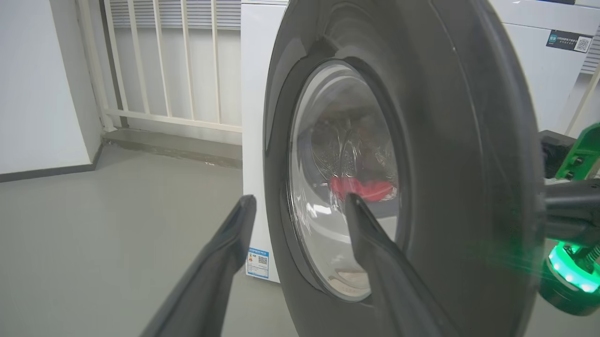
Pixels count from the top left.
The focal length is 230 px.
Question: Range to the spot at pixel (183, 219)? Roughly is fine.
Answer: About 95 centimeters

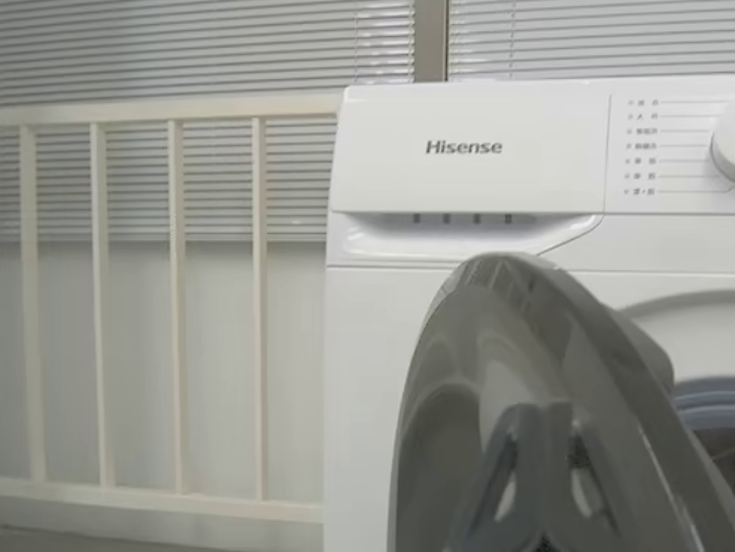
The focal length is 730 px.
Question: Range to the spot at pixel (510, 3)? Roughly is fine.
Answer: About 120 centimeters

